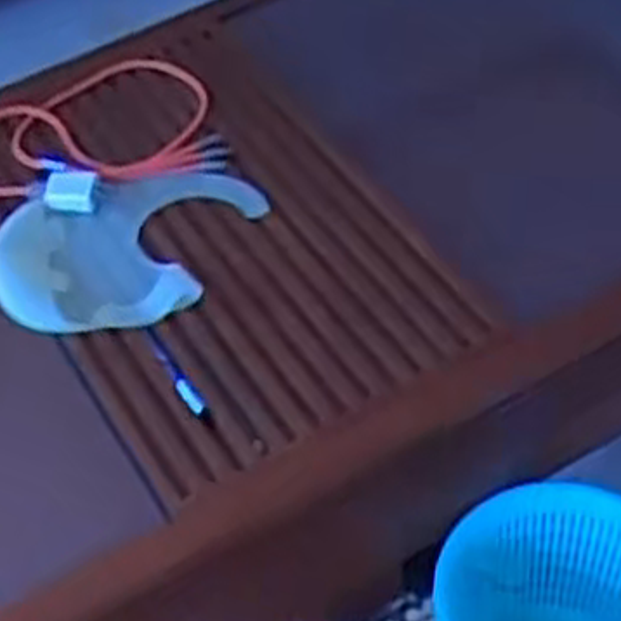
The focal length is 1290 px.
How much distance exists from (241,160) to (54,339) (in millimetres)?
296

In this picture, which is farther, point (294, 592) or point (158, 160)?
point (158, 160)

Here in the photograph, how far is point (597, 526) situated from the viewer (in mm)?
1296

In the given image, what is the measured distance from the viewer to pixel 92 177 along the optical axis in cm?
139.7

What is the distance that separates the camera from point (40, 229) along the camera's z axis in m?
1.342

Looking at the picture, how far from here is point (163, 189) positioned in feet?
4.536

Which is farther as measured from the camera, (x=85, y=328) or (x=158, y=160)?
(x=158, y=160)

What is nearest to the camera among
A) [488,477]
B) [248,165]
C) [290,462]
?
[290,462]

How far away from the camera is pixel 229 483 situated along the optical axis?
3.670 ft

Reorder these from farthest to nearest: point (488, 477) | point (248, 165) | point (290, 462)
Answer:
point (248, 165) → point (488, 477) → point (290, 462)

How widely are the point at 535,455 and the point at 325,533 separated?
0.217m

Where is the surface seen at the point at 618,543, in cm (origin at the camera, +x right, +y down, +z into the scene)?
(30.5, 23.1, 130.7)

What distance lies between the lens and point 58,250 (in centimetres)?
132.7

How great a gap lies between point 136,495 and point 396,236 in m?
0.372

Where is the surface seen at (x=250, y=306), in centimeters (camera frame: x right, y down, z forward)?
(-6.0, -0.5, 127.5)

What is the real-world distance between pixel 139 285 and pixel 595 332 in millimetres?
446

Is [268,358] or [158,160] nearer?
[268,358]

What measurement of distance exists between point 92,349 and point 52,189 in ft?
0.708

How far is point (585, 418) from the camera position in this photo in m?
1.253

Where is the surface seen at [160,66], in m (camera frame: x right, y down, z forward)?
(-0.180, -0.292, 1.526)

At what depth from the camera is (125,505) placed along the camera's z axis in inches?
46.10

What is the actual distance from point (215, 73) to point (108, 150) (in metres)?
0.176

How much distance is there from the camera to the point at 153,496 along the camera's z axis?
1.156 m
